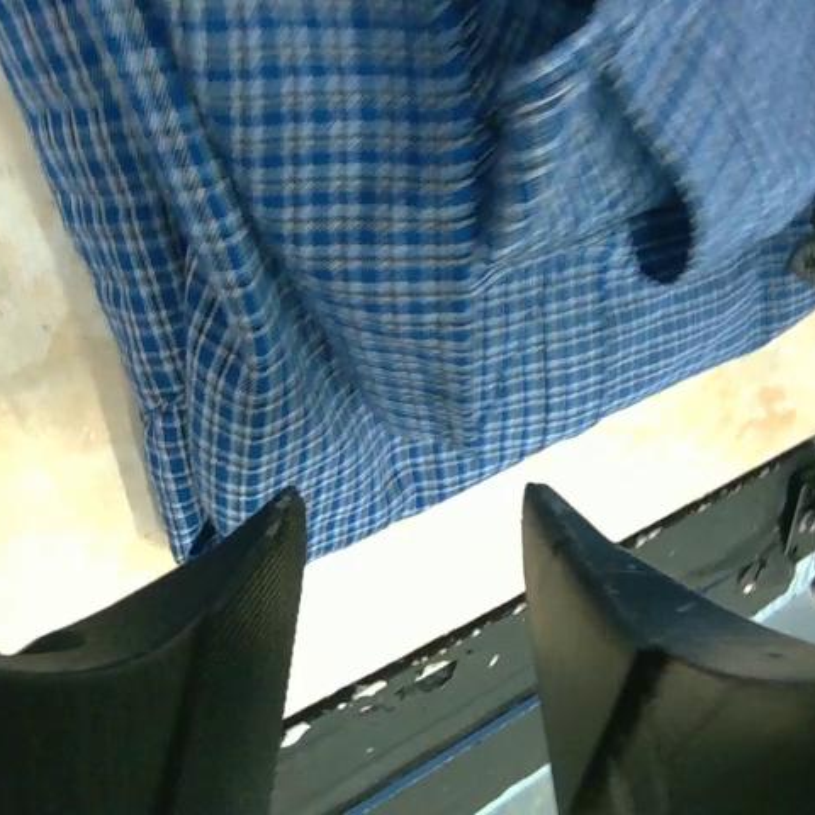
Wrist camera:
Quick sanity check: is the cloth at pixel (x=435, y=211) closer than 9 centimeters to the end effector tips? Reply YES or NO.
YES
